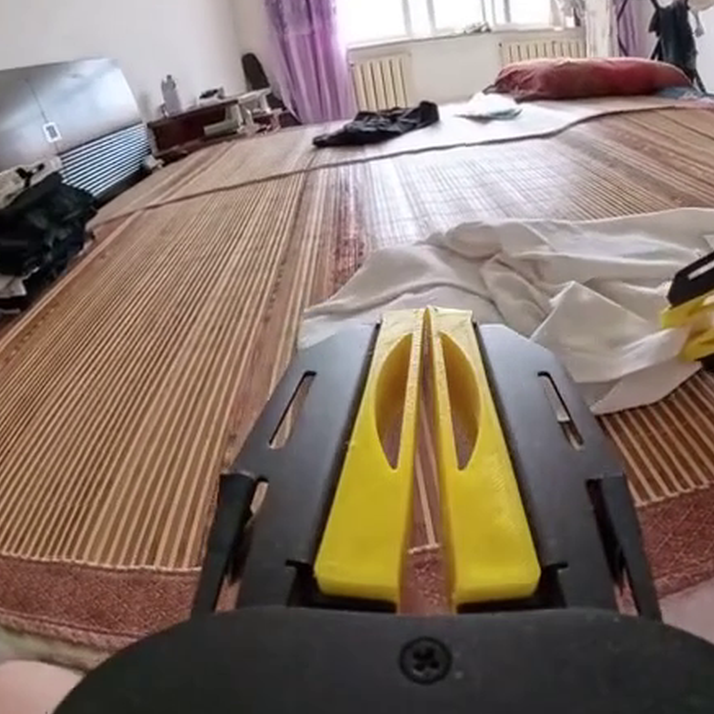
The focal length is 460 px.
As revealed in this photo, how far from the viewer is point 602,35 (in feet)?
8.492

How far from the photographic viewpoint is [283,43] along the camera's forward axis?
11.527ft

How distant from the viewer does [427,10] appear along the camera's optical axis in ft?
11.469

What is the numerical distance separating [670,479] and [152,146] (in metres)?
2.737

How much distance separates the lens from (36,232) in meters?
0.761

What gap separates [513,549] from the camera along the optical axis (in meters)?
0.067

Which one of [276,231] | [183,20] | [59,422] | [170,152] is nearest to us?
[59,422]

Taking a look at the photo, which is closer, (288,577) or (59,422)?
(288,577)

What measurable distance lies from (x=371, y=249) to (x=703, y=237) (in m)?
0.455

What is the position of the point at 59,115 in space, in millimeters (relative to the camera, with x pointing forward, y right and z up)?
(1432, -1178, 877)

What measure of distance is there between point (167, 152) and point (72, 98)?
27.84 inches

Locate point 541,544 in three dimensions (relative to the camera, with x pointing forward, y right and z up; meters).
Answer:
(0.067, 0.028, -0.031)

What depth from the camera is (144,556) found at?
1.001ft

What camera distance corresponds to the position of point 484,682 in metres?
0.047

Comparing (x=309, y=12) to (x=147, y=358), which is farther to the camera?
(x=309, y=12)

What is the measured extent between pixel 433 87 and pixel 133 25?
9.283 feet

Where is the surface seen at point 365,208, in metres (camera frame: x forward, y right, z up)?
(0.807, 0.011, 0.268)

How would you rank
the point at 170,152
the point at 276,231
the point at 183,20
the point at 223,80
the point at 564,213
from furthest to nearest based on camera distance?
the point at 223,80
the point at 183,20
the point at 170,152
the point at 276,231
the point at 564,213

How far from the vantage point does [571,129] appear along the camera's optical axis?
99.7 centimetres

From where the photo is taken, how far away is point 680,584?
0.204m

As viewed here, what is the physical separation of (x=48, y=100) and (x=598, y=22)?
11.727ft

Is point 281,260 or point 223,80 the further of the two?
point 223,80

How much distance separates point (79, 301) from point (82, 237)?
0.339 meters
